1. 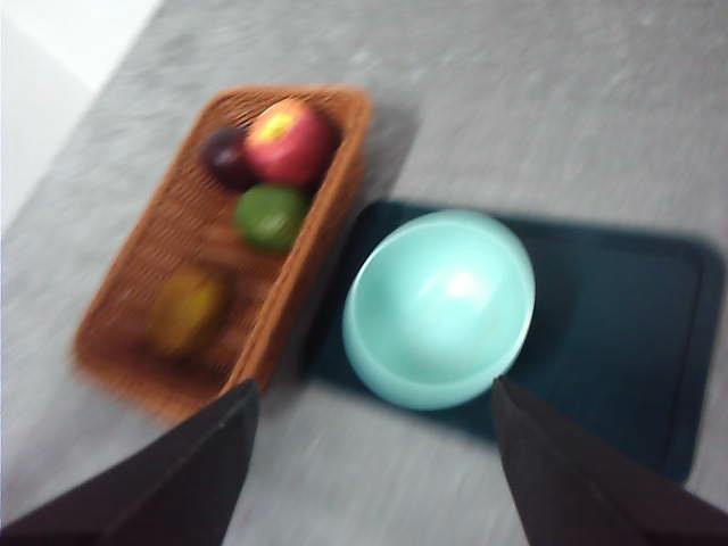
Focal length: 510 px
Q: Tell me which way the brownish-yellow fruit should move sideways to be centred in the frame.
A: Right.
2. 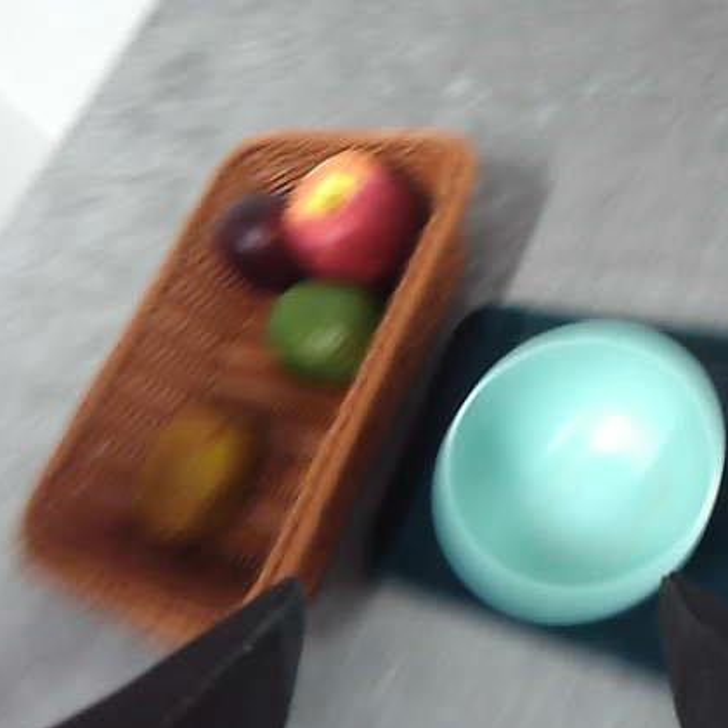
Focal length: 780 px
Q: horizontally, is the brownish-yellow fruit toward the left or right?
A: Left.
